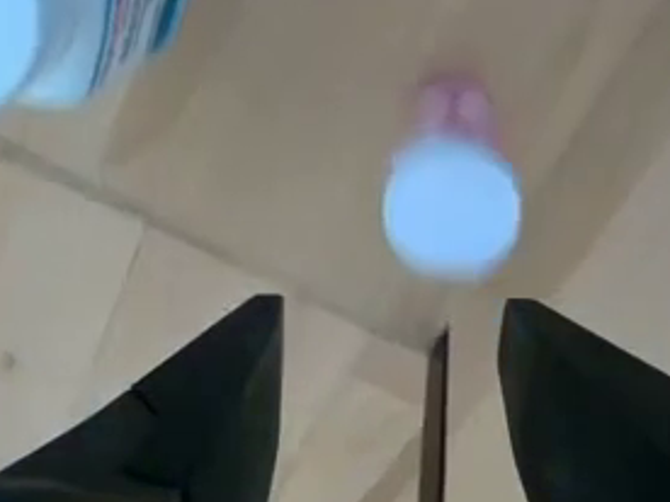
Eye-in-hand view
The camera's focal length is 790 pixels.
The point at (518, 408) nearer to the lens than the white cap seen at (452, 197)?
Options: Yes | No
Yes
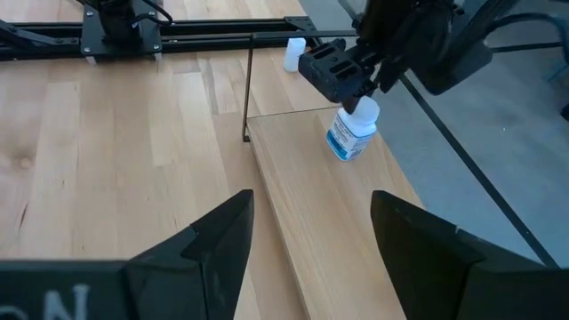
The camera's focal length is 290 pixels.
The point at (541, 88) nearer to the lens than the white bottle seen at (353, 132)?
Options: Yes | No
No
